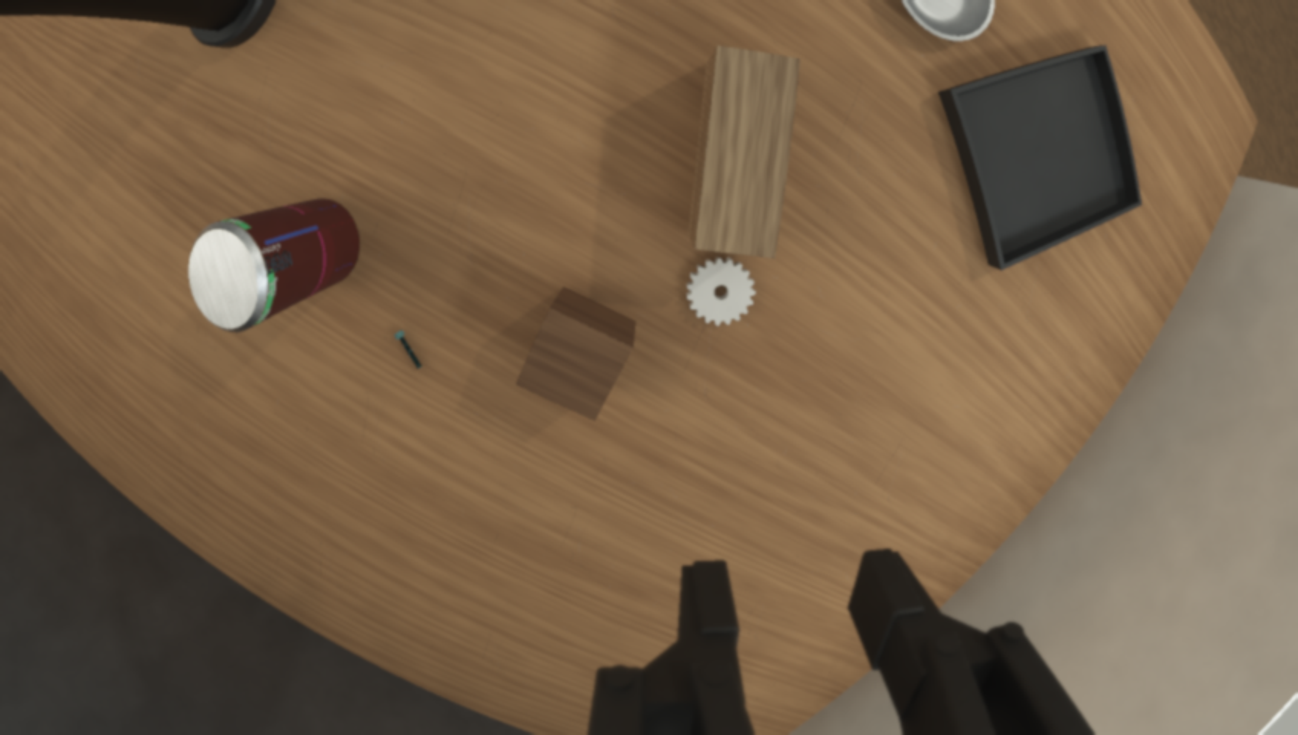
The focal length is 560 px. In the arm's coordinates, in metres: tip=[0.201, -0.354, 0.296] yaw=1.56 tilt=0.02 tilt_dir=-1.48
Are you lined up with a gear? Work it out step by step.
Gear: at (717, 277)
Where the gripper would land: (697, 285)
Gap right in the image ≈ 0.013 m
Gap up in the image ≈ 0.006 m
Image right, in the arm's axes = (cos(yaw), sin(yaw)) = (cos(1.56), sin(1.56)) = (0.011, 1.000)
Image up, in the arm's axes = (-sin(yaw), cos(yaw)) = (-1.000, 0.011)
Move = gap right × image right + gap up × image up = 0.013 × (0.011, 1.000) + 0.006 × (-1.000, 0.011) = (-0.006, 0.013) m
Goal = tip + move = (0.201, -0.354) + (-0.006, 0.013) = (0.195, -0.341) m
Distance to move = √((-0.006)² + 0.013²) = 0.014 m
Lined up (within 0.02 m)? 0.014 < 0.02, so yes
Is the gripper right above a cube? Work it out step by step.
Cube: at (577, 354)
Where the gripper would land: (697, 285)
Gap right in the image ≈ -0.075 m
Gap up in the image ≈ -0.032 m
Image right, in the arm's axes = (cos(yaw), sin(yaw)) = (cos(1.56), sin(1.56)) = (0.011, 1.000)
Image up, in the arm's axes = (-sin(yaw), cos(yaw)) = (-1.000, 0.011)
Move = gap right × image right + gap up × image up = -0.075 × (0.011, 1.000) + (-0.032) × (-1.000, 0.011) = (0.031, -0.075) m
Goal = tip + move = (0.201, -0.354) + (0.031, -0.075) = (0.232, -0.429) m
Distance to move = √(0.031² + (-0.075)²) = 0.081 m
Lined up (within 0.02 m)? 0.081 ≥ 0.02, so no
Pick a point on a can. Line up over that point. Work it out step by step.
Can: at (271, 261)
Where the gripper would land: (697, 285)
Gap right in the image ≈ -0.241 m
Gap up in the image ≈ 0.043 m
Image right, in the arm's axes = (cos(yaw), sin(yaw)) = (cos(1.56), sin(1.56)) = (0.011, 1.000)
Image up, in the arm's axes = (-sin(yaw), cos(yaw)) = (-1.000, 0.011)
Move = gap right × image right + gap up × image up = -0.241 × (0.011, 1.000) + 0.043 × (-1.000, 0.011) = (-0.046, -0.241) m
Goal = tip + move = (0.201, -0.354) + (-0.046, -0.241) = (0.155, -0.595) m
Distance to move = √((-0.046)² + (-0.241)²) = 0.245 m
Lined up to begin with (within 0.02 m)? 0.245 ≥ 0.02, so no
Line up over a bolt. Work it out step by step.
Bolt: at (407, 348)
Where the gripper would land: (697, 285)
Gap right in the image ≈ -0.212 m
Gap up in the image ≈ -0.046 m
Image right, in the arm's axes = (cos(yaw), sin(yaw)) = (cos(1.56), sin(1.56)) = (0.011, 1.000)
Image up, in the arm's axes = (-sin(yaw), cos(yaw)) = (-1.000, 0.011)
Move = gap right × image right + gap up × image up = -0.212 × (0.011, 1.000) + (-0.046) × (-1.000, 0.011) = (0.044, -0.213) m
Goal = tip + move = (0.201, -0.354) + (0.044, -0.213) = (0.245, -0.567) m
Distance to move = √(0.044² + (-0.213)²) = 0.217 m
Lined up to begin with (within 0.02 m)? 0.217 ≥ 0.02, so no
